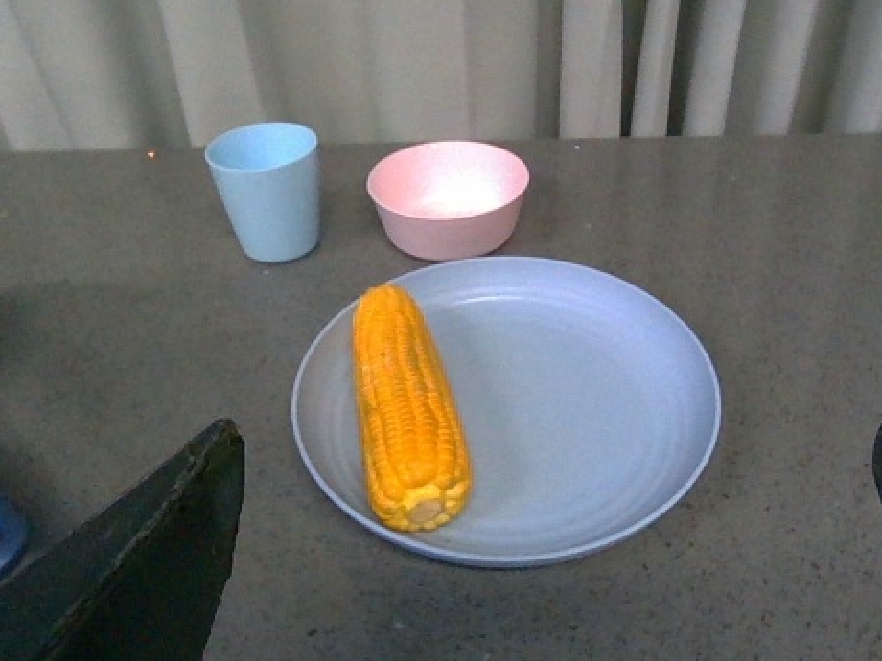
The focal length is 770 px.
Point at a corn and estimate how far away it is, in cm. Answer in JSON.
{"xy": [413, 407], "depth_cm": 35.8}
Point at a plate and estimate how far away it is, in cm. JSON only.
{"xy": [589, 410], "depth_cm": 41.1}
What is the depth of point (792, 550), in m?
0.343
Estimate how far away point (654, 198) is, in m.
0.616
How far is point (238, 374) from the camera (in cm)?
44.6
